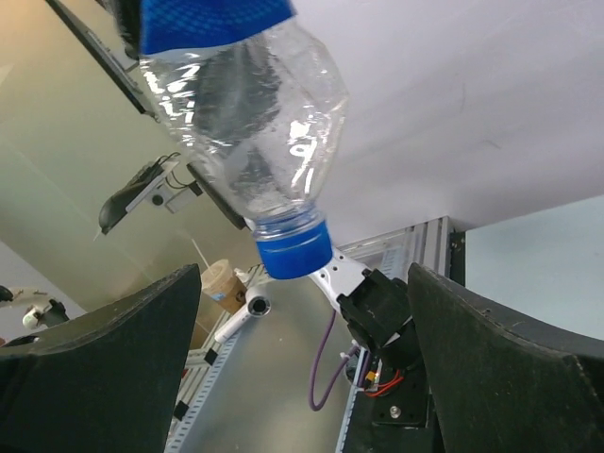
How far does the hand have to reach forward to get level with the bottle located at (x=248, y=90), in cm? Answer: 2.6 cm
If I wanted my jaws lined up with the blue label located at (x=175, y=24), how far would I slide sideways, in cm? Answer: 3.7 cm to the left
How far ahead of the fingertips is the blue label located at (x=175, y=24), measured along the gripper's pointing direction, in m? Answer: 0.033 m
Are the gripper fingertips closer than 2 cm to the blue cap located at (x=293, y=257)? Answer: yep
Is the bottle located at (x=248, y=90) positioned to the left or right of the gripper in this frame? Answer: left
